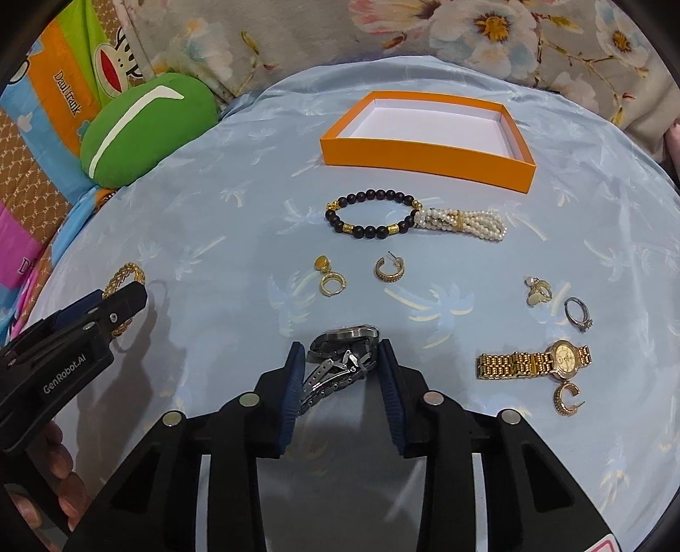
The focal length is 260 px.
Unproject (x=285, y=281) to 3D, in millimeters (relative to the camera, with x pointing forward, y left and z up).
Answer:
(166, 36, 3)

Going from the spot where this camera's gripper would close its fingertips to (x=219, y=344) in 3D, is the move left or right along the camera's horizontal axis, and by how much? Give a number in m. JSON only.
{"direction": "left", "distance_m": 0.075}

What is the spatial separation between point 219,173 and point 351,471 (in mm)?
347

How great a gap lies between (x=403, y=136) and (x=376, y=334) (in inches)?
10.22

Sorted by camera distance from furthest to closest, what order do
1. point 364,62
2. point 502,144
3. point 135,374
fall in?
point 364,62 > point 502,144 > point 135,374

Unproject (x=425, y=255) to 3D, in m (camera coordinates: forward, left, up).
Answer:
(0.163, -0.054, 0.019)

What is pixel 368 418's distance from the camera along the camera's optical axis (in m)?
0.110

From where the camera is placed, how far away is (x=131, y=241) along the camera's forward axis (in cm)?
24.2

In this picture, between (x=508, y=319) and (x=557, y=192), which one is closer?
(x=508, y=319)

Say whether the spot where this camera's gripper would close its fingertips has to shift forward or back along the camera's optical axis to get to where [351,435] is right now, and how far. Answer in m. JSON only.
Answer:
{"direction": "back", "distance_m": 0.024}

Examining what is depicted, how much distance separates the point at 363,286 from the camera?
0.509ft

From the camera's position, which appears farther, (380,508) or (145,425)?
(145,425)

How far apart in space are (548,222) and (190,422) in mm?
260

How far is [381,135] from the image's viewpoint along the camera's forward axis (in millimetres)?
284

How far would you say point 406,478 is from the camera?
0.089 meters

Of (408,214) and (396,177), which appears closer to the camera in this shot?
(408,214)

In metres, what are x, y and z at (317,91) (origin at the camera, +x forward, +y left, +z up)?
(0.393, 0.045, 0.363)

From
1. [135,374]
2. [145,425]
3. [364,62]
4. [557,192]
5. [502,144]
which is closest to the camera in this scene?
[145,425]

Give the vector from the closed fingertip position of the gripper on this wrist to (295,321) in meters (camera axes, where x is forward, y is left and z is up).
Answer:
(0.018, 0.027, 0.016)

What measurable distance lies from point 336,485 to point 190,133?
61.4 centimetres

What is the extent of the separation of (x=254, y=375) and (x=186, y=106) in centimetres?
59.5

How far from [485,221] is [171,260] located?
260 mm

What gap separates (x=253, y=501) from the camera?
41 millimetres

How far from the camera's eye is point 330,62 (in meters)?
0.393

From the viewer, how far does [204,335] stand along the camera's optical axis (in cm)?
14.9

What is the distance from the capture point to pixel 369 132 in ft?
0.958

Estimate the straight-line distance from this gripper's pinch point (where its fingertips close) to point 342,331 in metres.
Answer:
0.015
